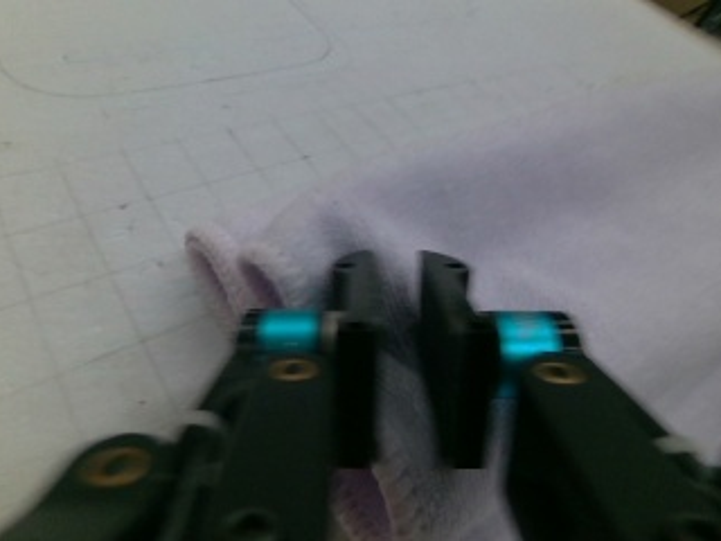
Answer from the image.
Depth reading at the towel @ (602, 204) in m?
0.189 metres

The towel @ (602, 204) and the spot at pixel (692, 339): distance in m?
0.057 metres

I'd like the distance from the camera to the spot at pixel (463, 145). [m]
0.166 metres

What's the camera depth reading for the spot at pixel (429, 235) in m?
0.140 metres

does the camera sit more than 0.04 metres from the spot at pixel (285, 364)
yes

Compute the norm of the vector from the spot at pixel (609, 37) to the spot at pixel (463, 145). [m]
0.270 metres

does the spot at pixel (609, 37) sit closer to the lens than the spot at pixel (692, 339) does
no

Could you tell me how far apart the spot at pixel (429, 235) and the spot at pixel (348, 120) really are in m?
0.089 metres

